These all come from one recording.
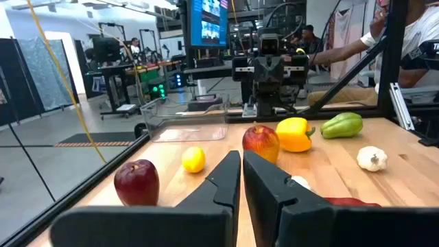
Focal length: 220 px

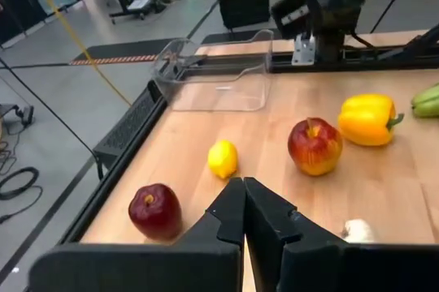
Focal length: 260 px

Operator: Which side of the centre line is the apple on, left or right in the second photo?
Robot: right
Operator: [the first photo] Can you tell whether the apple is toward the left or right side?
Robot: left
